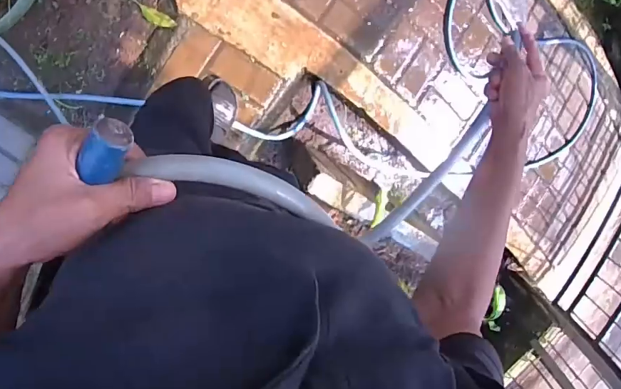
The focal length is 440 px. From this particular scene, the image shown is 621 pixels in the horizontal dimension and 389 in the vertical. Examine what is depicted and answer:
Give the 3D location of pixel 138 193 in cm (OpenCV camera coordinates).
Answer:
(-10.5, 0.0, 25.4)

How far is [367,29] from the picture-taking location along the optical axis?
1.247 metres

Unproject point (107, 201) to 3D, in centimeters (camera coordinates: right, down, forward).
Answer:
(-11.8, 0.5, 23.8)

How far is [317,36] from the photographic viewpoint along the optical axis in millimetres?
1212

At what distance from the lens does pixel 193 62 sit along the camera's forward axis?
114.5 centimetres

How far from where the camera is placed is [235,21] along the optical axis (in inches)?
44.81

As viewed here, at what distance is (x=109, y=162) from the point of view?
229 millimetres

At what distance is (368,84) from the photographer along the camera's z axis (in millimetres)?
1315

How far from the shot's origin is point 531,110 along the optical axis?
45.6cm

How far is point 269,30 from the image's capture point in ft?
3.850

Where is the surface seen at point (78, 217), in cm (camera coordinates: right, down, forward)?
(-13.1, 1.4, 22.4)

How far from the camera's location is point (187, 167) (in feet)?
0.904
